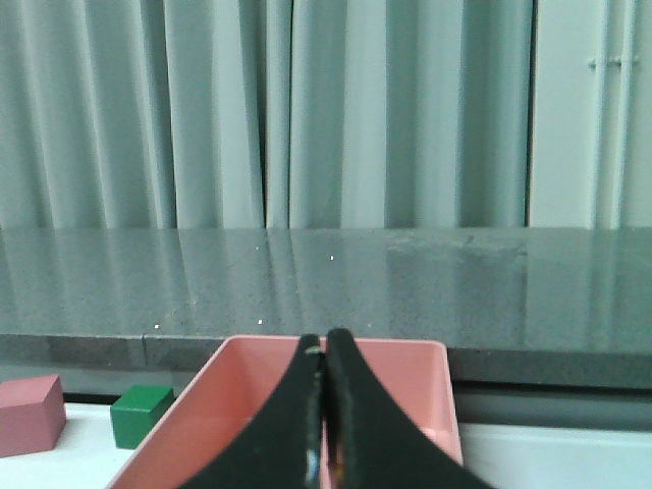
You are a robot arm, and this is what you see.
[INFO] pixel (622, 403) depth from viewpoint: 538 mm
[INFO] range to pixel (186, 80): 1138 mm
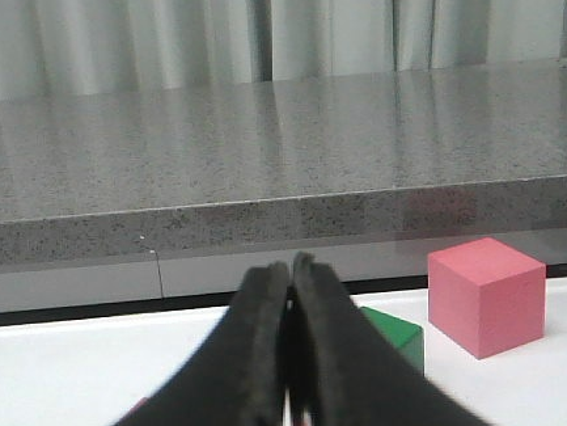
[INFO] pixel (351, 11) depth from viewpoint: 1076 mm
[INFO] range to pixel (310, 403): 93 mm
